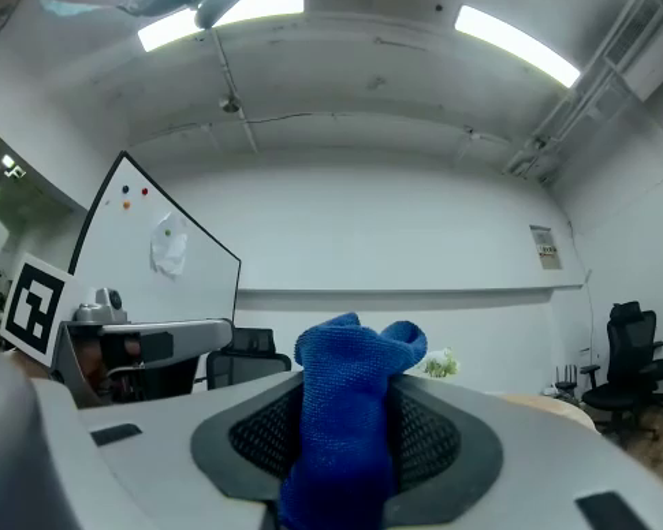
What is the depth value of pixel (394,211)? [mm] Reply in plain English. The distance from the camera to pixel (394,211) is 1816 mm.
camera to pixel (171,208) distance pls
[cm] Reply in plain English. From the viewpoint of this photo, pixel (171,208) is 87.7 cm away.
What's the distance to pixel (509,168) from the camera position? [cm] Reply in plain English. Pixel (509,168) is at a depth of 197.6 cm.
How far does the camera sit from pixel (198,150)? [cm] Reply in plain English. The distance between the lens and pixel (198,150) is 209.0 cm.
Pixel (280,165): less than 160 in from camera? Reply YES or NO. YES
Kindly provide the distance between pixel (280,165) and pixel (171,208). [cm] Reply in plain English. The segment joining pixel (280,165) and pixel (171,208) has a length of 143.2 cm.
